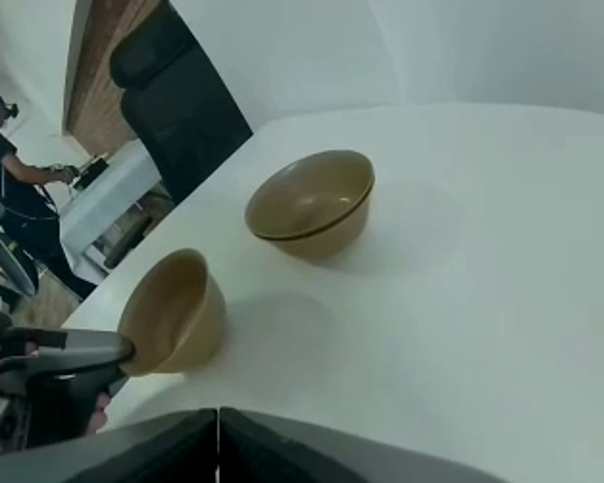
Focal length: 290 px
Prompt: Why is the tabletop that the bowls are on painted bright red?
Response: The tabletop isn't red; it's white.

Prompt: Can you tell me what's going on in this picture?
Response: A black gripper is at the edge of a tan bowl on a white table, with more tan bowl ware nearby and a person in dark clothes working in the background.

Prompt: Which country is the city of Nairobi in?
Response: Kenya

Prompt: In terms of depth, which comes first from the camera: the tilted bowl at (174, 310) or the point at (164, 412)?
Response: Between the point at (164, 412) and the tilted bowl at (174, 310), the nearer to the camera turns out to be the point at (164, 412).

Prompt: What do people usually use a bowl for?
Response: Holding or serving food

